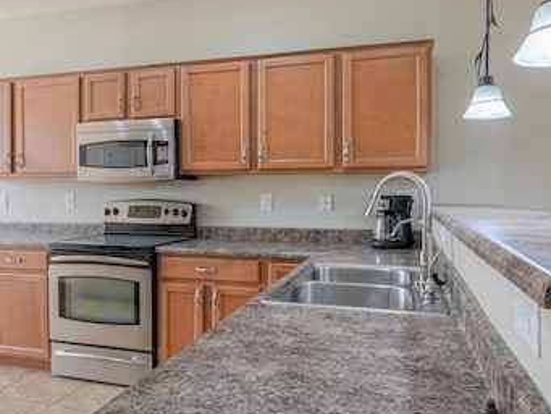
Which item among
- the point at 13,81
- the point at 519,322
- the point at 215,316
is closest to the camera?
the point at 519,322

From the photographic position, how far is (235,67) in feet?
10.6

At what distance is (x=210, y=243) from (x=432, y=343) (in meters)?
2.23

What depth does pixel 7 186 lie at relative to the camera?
4.23 metres

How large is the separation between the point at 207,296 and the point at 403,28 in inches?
87.4

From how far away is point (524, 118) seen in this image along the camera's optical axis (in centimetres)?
312

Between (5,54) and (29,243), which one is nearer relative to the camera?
(29,243)

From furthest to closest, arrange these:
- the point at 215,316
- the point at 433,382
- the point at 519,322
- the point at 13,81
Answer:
the point at 13,81 > the point at 215,316 > the point at 433,382 > the point at 519,322

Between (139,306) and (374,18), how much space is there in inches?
98.8

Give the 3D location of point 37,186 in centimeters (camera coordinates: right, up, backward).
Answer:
(-207, 18, -413)

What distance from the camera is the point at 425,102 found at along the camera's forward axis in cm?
293

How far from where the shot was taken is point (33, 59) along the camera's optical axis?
411 centimetres

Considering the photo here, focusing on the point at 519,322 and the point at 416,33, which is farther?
the point at 416,33

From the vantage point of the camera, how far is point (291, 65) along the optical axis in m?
3.14

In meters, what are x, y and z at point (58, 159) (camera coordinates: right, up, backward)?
(-1.67, 0.37, -3.66)

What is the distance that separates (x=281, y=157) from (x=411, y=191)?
35.8 inches

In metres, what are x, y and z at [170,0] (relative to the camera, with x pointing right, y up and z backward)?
(-0.84, 1.63, -3.77)

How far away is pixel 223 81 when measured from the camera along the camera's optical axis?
327cm

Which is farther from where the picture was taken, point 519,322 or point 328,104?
point 328,104

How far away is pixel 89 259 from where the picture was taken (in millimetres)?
3177

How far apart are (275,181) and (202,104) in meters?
0.76

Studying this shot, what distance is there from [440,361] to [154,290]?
2.29 meters

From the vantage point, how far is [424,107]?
9.64ft
